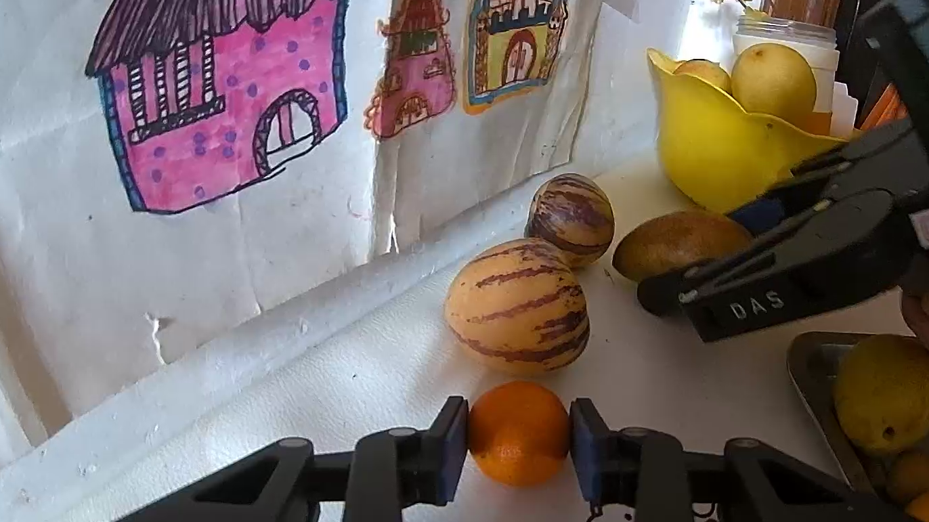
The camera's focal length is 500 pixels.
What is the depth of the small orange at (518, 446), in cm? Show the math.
True size ≈ 3.2 cm
Opposite edges: (518, 381), (518, 486)
Apparent size = 486 - 381 = 105 px
Distance = focal length * true size / apparent size = 500 * 3.2 / 105 = 15.2 cm
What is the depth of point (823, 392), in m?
0.198
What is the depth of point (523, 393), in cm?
15.0
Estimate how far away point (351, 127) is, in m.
0.149
